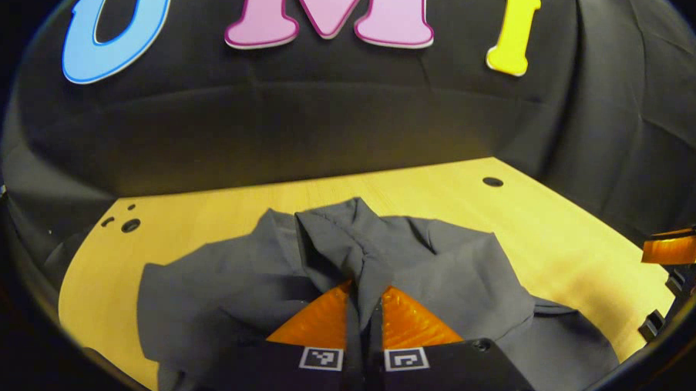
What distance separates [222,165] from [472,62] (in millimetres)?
573

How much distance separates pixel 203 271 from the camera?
297 mm

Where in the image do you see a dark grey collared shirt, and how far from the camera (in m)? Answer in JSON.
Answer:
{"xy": [459, 269], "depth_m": 0.293}

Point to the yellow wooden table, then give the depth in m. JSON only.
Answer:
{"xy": [567, 230], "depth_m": 0.345}

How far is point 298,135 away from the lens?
0.46m

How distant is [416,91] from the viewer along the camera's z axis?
0.42m

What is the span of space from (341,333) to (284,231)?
31.2 centimetres

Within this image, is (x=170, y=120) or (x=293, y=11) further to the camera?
(x=170, y=120)

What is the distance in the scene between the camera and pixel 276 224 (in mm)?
391

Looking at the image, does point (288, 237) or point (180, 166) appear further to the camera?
point (180, 166)

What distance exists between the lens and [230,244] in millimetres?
357

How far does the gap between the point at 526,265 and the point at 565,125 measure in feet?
1.69

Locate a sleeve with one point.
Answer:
(336, 238)

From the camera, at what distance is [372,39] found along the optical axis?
32.7 cm

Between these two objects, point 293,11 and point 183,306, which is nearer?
point 183,306

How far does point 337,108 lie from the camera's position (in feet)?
1.40

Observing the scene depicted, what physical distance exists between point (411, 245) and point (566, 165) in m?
0.55

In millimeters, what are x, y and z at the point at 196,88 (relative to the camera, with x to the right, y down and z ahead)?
(-268, -200, 331)

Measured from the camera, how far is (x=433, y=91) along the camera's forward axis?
1.399 feet

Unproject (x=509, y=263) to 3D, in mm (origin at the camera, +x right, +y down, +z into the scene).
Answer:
(214, 111, 270)
